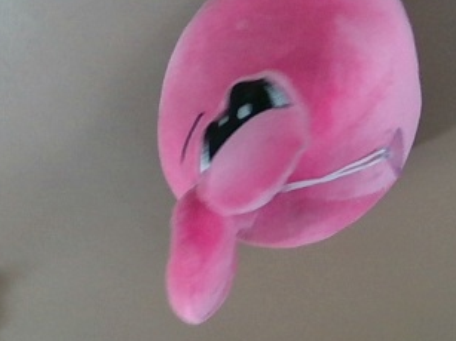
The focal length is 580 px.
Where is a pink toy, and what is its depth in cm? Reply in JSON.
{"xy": [288, 108], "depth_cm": 23.4}
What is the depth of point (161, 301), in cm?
59.1
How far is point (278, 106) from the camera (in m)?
0.234
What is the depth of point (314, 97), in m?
0.265
